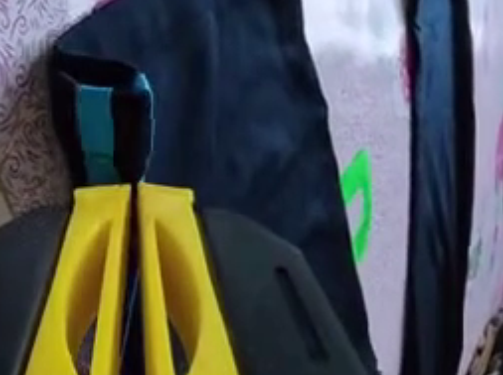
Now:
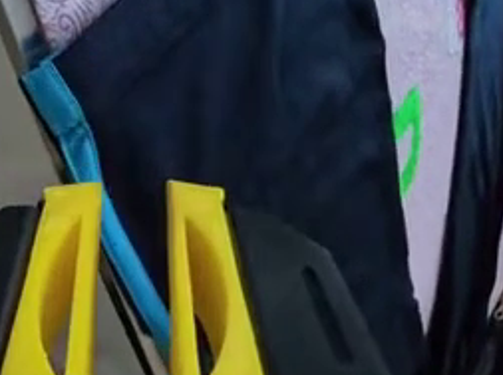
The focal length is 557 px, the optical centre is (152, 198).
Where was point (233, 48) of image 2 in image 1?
[164, 102]
